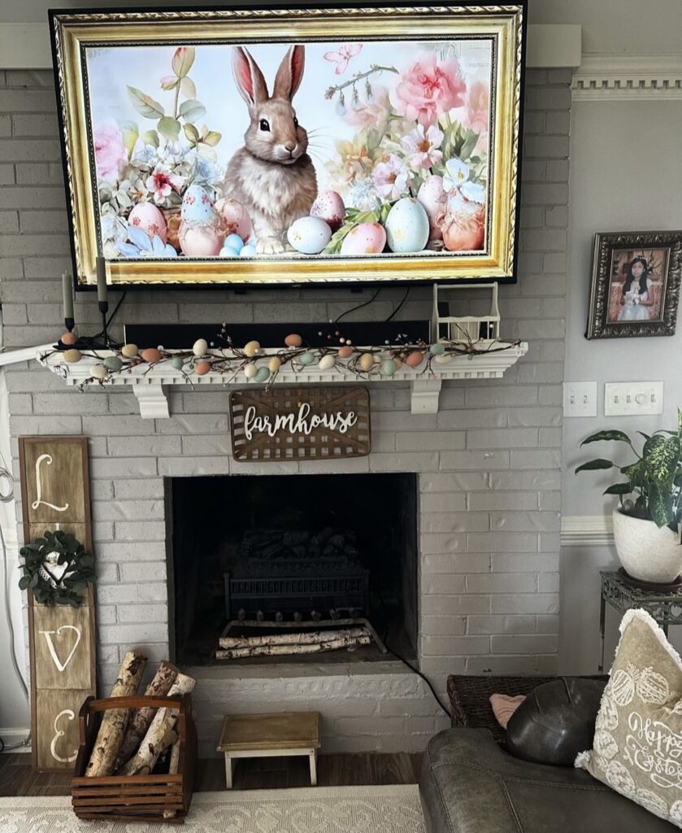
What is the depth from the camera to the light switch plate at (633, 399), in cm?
212.3
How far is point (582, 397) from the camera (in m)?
2.121
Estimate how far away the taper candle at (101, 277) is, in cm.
168.4
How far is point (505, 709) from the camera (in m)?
1.775
